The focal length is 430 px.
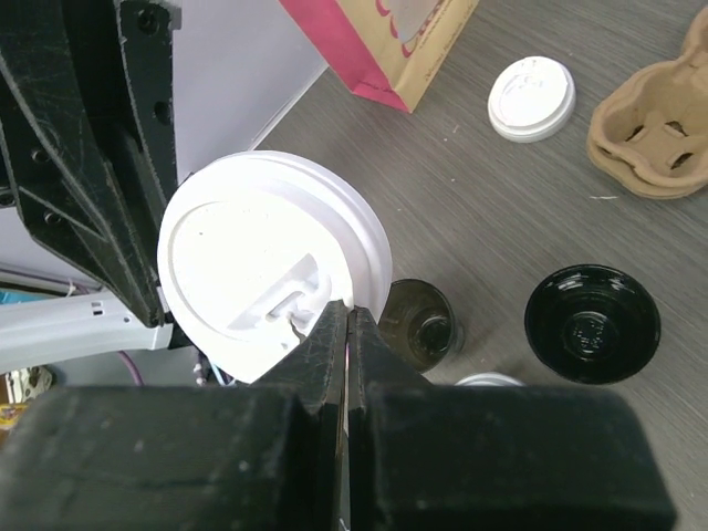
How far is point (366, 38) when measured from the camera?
1.453 ft

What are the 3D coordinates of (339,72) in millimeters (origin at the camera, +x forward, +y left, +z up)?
(569, 22, 254)

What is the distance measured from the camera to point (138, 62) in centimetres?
16.4

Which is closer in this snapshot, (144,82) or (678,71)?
(144,82)

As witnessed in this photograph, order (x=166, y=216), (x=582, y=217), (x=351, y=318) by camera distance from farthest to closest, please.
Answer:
(x=582, y=217), (x=166, y=216), (x=351, y=318)

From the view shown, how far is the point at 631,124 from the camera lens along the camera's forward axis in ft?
1.272

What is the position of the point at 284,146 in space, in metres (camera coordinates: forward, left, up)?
(0.659, 0.108, 0.180)

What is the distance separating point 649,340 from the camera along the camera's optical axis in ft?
0.999

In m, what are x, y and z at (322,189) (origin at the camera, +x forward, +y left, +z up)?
(0.133, 0.010, 0.023)

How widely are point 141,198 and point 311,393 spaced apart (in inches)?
5.28

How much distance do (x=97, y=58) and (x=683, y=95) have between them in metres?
0.436

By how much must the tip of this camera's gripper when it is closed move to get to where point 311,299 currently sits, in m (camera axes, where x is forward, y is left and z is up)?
(0.003, 0.013, 0.006)

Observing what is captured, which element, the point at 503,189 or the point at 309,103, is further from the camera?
the point at 309,103

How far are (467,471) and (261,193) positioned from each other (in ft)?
0.370

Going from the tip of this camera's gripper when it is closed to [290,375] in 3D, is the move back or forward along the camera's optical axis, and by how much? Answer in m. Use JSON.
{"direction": "back", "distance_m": 0.064}

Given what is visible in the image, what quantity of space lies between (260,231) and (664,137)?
0.409 meters

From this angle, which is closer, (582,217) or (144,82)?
(144,82)

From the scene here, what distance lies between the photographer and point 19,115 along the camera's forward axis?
0.159m

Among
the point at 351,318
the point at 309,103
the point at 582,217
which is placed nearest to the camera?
the point at 351,318

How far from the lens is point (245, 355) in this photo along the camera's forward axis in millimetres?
166

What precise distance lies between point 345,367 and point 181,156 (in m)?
0.707

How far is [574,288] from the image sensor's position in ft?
1.160

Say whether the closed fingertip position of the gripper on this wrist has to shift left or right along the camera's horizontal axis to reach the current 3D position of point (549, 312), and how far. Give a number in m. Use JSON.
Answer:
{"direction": "right", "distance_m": 0.169}

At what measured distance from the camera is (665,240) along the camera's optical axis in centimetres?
39.4

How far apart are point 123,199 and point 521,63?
0.449m

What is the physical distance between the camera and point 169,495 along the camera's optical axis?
3.0cm

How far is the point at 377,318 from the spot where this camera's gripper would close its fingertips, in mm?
10
